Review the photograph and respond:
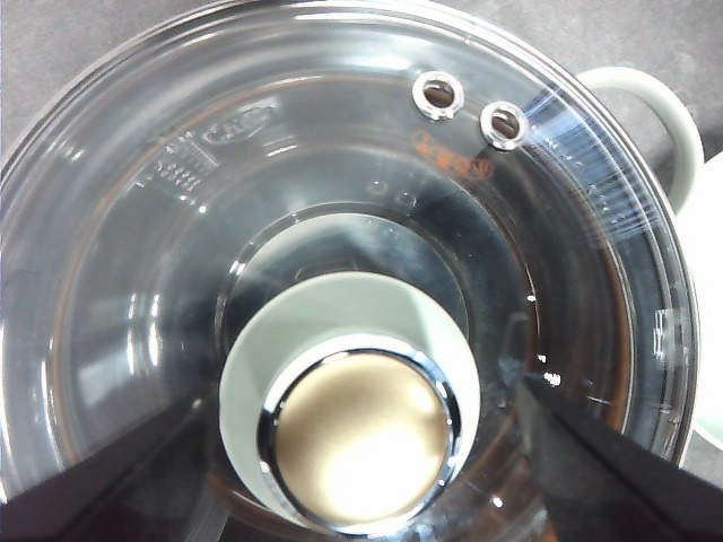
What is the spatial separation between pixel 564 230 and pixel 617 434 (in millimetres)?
116

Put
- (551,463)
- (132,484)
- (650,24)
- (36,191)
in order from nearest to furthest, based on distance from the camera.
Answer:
(132,484), (551,463), (36,191), (650,24)

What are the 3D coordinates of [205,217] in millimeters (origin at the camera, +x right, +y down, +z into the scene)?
(-73, -23, 221)

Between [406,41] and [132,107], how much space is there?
0.278ft

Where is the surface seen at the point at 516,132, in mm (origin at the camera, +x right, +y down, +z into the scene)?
(45, -44, 165)

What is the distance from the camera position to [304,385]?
0.111 meters

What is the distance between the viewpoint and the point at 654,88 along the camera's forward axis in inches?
7.52

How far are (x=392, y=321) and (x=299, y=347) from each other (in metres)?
0.024

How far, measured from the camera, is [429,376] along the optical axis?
0.115 metres

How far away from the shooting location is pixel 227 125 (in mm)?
174

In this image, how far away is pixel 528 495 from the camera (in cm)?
22.9

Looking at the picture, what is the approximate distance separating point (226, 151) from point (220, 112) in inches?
0.83

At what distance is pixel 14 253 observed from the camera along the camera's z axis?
0.156 metres

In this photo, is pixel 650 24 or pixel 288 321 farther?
pixel 650 24

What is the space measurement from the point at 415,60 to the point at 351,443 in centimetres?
11.4

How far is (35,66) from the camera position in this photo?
29.5 centimetres

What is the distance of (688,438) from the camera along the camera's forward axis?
0.177 meters

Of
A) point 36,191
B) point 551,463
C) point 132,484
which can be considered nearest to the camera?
point 132,484

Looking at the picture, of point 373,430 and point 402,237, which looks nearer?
point 373,430

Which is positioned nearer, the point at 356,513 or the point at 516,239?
the point at 356,513

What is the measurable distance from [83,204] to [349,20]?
0.335 feet

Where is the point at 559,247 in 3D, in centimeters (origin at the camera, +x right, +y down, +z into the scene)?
(7.4, -0.9, 20.9)

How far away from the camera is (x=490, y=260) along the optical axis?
0.259m
